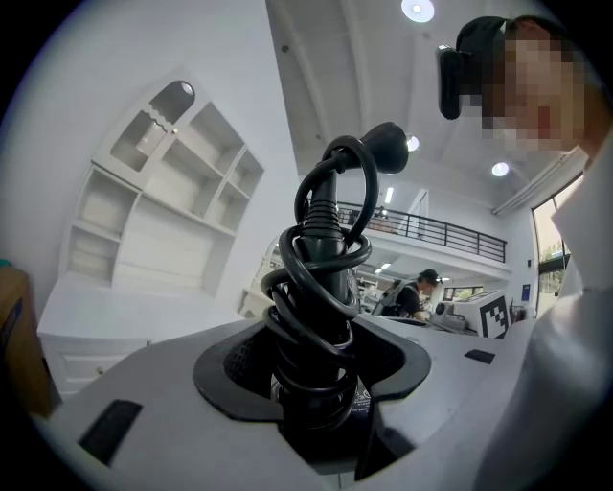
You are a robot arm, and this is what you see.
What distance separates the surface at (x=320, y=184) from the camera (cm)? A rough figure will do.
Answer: 9
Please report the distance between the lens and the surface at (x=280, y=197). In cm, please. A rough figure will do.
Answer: 184
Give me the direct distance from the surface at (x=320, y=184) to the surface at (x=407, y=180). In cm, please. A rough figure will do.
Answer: 587
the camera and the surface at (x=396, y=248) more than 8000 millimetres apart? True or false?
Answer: False.
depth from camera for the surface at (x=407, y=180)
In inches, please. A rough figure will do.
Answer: 169
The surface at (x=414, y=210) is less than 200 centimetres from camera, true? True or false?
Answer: False.
